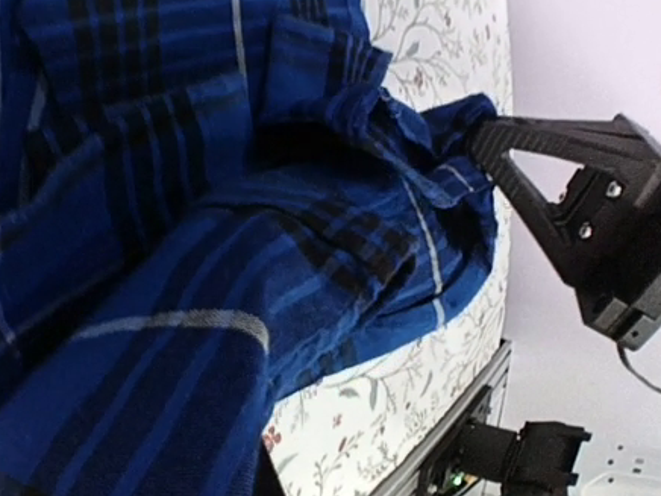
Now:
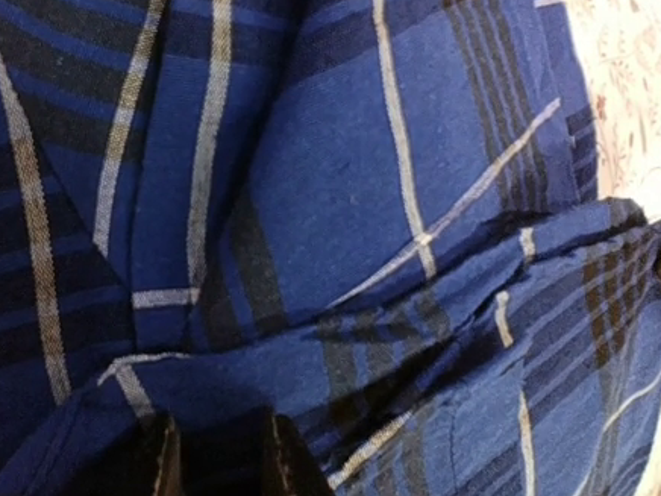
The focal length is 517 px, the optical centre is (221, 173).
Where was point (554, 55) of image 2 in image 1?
out of view
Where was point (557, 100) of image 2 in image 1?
out of view
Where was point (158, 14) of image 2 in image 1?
out of view
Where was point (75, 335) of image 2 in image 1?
out of view
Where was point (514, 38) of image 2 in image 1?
out of view
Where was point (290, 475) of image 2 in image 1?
on the gripper
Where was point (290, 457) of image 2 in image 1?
on the gripper
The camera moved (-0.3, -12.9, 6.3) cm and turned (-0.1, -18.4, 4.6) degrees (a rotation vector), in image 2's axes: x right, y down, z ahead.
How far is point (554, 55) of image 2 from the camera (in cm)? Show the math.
Match in image 1: out of view, so can't triangulate
Depth: about 15.5 cm
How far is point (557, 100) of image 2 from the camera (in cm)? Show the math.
Match in image 1: out of view, so can't triangulate
Depth: about 15.0 cm
